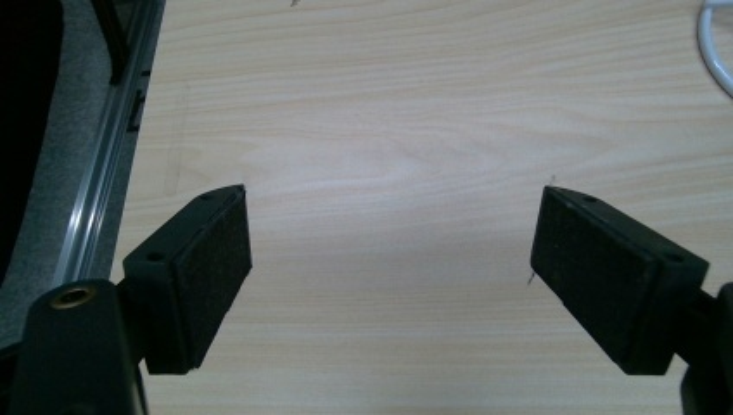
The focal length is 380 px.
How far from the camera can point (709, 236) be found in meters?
0.192

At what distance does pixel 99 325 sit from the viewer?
0.200 feet

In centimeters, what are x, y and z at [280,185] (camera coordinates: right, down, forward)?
(-5.4, -1.4, 23.8)

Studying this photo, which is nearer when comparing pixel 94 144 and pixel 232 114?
pixel 232 114

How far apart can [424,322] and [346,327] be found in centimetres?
4.2

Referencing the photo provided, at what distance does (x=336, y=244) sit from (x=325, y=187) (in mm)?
37

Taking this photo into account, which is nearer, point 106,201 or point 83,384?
point 83,384

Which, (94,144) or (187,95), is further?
(94,144)

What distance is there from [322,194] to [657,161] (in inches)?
7.56

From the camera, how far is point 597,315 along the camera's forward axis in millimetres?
86

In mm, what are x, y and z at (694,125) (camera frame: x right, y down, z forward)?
(185, -47, 211)

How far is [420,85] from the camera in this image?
245 mm

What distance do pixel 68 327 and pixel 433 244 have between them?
0.174 meters

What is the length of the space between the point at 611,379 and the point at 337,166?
0.600ft

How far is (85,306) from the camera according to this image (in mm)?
65

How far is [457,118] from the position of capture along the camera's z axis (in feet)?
0.768

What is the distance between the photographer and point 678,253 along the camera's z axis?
72mm

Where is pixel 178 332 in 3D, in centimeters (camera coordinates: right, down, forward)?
(-3.7, 2.5, 7.4)

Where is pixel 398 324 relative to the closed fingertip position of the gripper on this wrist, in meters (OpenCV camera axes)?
(0.007, 0.061, 0.090)

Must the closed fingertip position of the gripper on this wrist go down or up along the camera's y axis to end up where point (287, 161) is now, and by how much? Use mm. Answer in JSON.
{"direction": "up", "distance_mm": 32}

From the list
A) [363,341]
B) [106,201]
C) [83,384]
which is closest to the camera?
[83,384]

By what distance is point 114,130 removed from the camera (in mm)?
965

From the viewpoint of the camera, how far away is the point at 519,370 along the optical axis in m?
0.186

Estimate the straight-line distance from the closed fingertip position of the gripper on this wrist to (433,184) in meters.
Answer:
0.116

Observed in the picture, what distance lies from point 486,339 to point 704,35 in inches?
8.72

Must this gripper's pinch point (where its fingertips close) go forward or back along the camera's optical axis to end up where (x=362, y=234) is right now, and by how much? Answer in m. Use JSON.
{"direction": "forward", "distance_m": 0.108}

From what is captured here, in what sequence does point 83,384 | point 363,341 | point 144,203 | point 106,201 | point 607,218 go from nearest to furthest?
point 83,384 → point 607,218 → point 363,341 → point 144,203 → point 106,201
